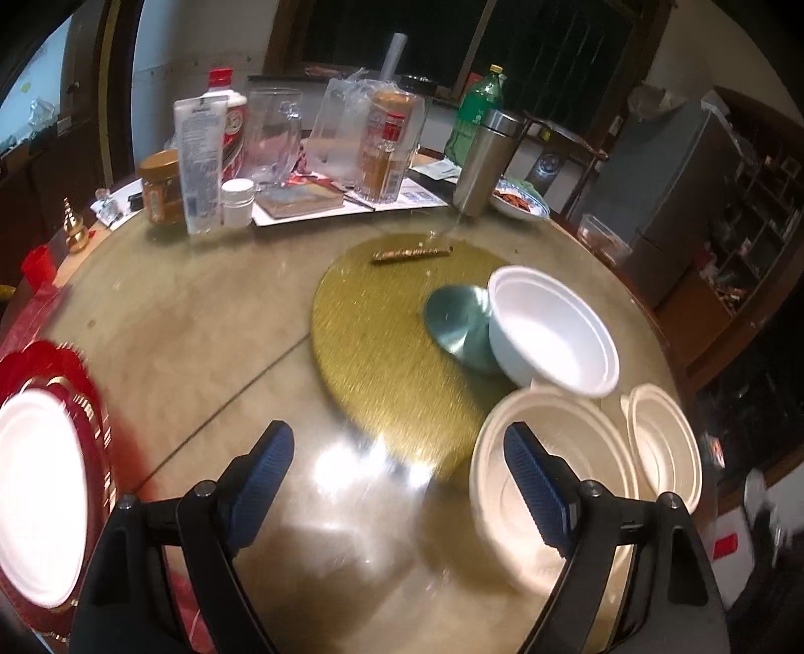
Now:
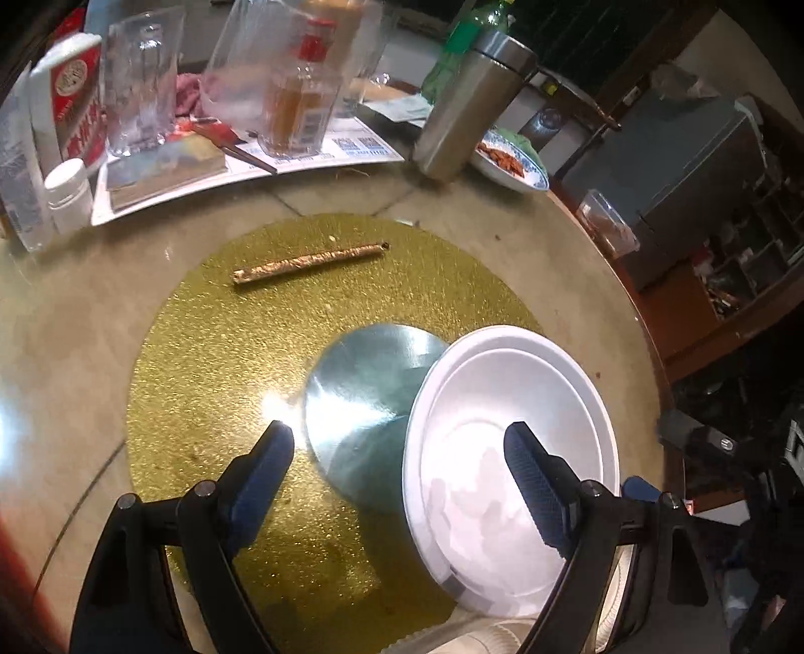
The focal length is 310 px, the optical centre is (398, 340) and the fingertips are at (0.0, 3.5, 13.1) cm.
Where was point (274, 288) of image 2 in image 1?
[394, 265]
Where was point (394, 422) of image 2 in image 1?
[477, 328]
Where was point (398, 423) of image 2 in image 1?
[481, 328]
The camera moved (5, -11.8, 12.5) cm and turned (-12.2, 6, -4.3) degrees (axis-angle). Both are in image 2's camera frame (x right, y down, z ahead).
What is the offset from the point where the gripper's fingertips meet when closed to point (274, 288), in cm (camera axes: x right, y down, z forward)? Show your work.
Match in image 1: (394, 265)
Lens distortion: small
With the camera's turn undone = (394, 265) rotated by (12.2, -6, 4.3) degrees = (368, 188)
Disparity in y = 188 - 288 = -100 px
Pixels from centre = 188 - 340 = -152 px
Depth = (focal length * move down - pixels from centre * move ahead) / disparity = (310 * (-11.8) - (-152) * 12.5) / (-100) = (-3658 - (-1900)) / (-100) = -1758 / (-100) = 17.6 cm
Right of the camera ~ -7.6 cm
Down from the camera ~ -3.2 cm
Offset = (right, down, depth) - fingertips = (-7.6, -3.2, 17.6) - (0.0, 3.5, 13.1) = (-7.6, -6.7, 4.5) cm
If I closed now, would that point be between the fingertips? no
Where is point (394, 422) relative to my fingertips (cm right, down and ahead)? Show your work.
Match in image 1: (477, 328)
Lens distortion: small
With the camera's turn undone = (477, 328) rotated by (12.2, -6, 4.3) degrees = (448, 266)
Disparity in y = 266 - 422 = -156 px
Pixels from centre = 266 - 340 = -74 px
Depth = (focal length * move down - pixels from centre * move ahead) / disparity = (310 * (-11.8) - (-74) * 12.5) / (-156) = (-3658 - (-925)) / (-156) = -2733 / (-156) = 17.5 cm
Right of the camera = (x - centre x) * depth / focal length = (394 - 398) * 17.5 / 310 = -0.2 cm
Down from the camera = (y - centre y) * depth / focal length = (422 - 340) * 17.5 / 310 = 4.6 cm
Offset = (right, down, depth) - fingertips = (-0.2, 4.6, 17.5) - (0.0, 3.5, 13.1) = (-0.2, 1.1, 4.4) cm
If I closed now, would that point be between the fingertips? no
